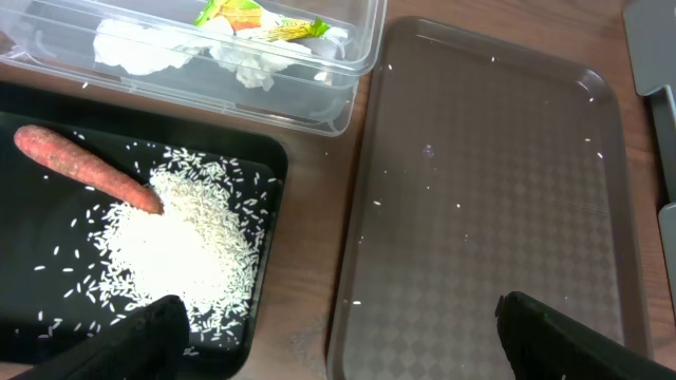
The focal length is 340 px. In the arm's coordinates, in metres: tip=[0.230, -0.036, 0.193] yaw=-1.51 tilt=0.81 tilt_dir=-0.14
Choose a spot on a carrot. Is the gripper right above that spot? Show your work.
Carrot: pixel (48, 148)
Where the gripper would land: (289, 310)
Offset right in the picture ≈ -0.196 m
Offset up in the picture ≈ 0.118 m
Picture right, in the arm's axes = (cos(yaw), sin(yaw)) = (cos(-1.51), sin(-1.51)) = (0.061, -0.998)
Picture up, in the arm's axes = (-sin(yaw), cos(yaw)) = (0.998, 0.061)
Move = offset right · picture right + offset up · picture up = -0.196 · (0.061, -0.998) + 0.118 · (0.998, 0.061) = (0.106, 0.203) m
New position = tip + move = (0.230, -0.036) + (0.106, 0.203) = (0.336, 0.167) m
Distance to move = √(0.106² + 0.203²) = 0.229 m
Lined up (within 0.02 m)? 0.229 ≥ 0.02, so no
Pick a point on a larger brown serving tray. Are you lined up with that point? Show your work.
Larger brown serving tray: pixel (491, 209)
Where the gripper would land: (289, 310)
Offset right in the picture ≈ 0.197 m
Offset up in the picture ≈ 0.098 m
Picture right, in the arm's axes = (cos(yaw), sin(yaw)) = (cos(-1.51), sin(-1.51)) = (0.061, -0.998)
Picture up, in the arm's axes = (-sin(yaw), cos(yaw)) = (0.998, 0.061)
Move = offset right · picture right + offset up · picture up = 0.197 · (0.061, -0.998) + 0.098 · (0.998, 0.061) = (0.110, -0.191) m
New position = tip + move = (0.230, -0.036) + (0.110, -0.191) = (0.340, -0.227) m
Distance to move = √(0.110² + (-0.191)²) = 0.220 m
Lined up (within 0.02 m)? 0.220 ≥ 0.02, so no
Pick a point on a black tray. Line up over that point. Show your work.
Black tray: pixel (48, 200)
Where the gripper would land: (289, 310)
Offset right in the picture ≈ -0.200 m
Offset up in the picture ≈ 0.083 m
Picture right, in the arm's axes = (cos(yaw), sin(yaw)) = (cos(-1.51), sin(-1.51)) = (0.061, -0.998)
Picture up, in the arm's axes = (-sin(yaw), cos(yaw)) = (0.998, 0.061)
Move = offset right · picture right + offset up · picture up = -0.200 · (0.061, -0.998) + 0.083 · (0.998, 0.061) = (0.071, 0.205) m
New position = tip + move = (0.230, -0.036) + (0.071, 0.205) = (0.301, 0.169) m
Distance to move = √(0.071² + 0.205²) = 0.217 m
Already lined up (within 0.02 m)? 0.217 ≥ 0.02, so no
